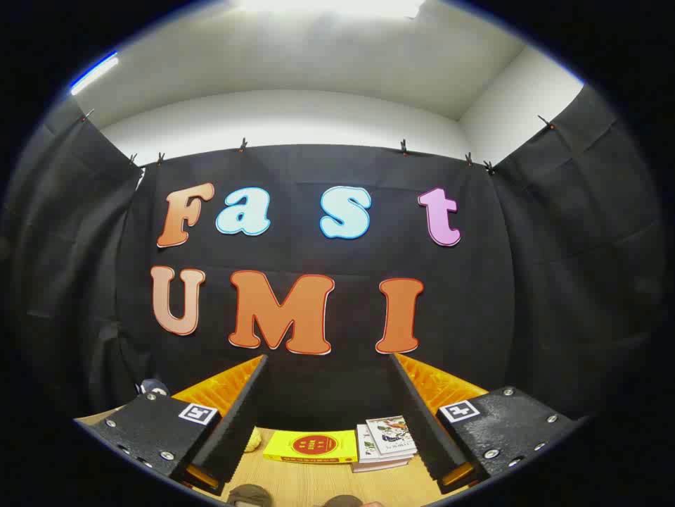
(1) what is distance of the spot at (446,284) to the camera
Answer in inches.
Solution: Approx. 31.5 inches.
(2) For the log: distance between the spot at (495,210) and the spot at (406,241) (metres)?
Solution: Approx. 0.565 metres.
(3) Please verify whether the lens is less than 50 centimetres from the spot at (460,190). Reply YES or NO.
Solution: NO.
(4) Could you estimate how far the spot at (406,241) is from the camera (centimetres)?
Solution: Approx. 85.5 centimetres.
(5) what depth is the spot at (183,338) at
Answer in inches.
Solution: Approx. 28.1 inches.
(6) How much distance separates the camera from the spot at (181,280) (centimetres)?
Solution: Approx. 78.6 centimetres.
